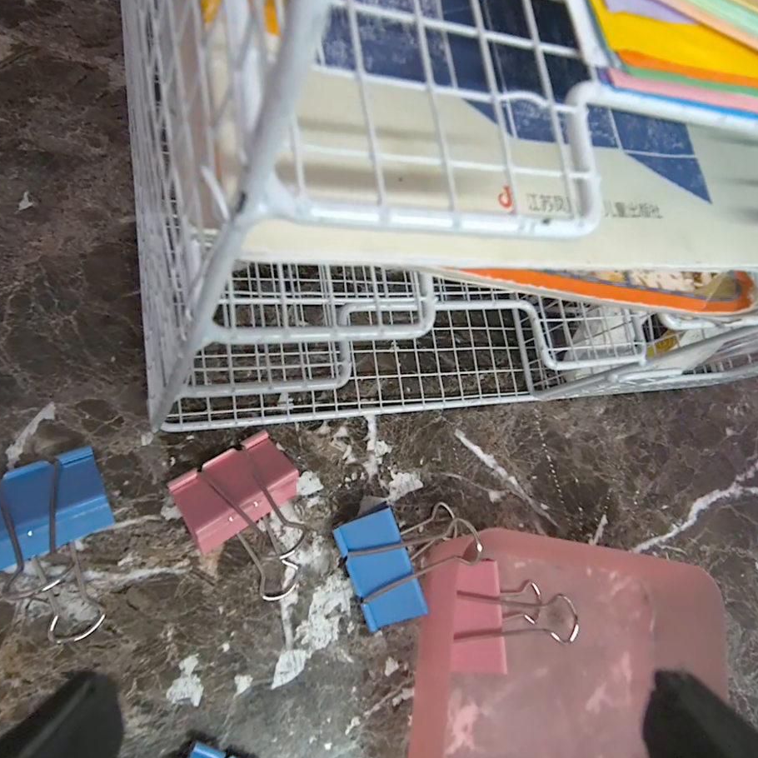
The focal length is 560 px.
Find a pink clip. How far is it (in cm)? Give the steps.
Pixel: (253, 466)
Endpoints: (218, 456), (254, 521)
Size in pixels = √((254 - 218)² + (521 - 456)²) = 74 px
Real size ≈ 3.4 cm
Distance from the camera = focal length × real size / size in pixels = 560 × 3.4 / 74 = 25.7 cm
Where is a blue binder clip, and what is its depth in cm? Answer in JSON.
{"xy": [370, 540], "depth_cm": 28.0}
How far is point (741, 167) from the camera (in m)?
0.17
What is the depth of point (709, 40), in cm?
12.5
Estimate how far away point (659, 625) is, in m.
0.35
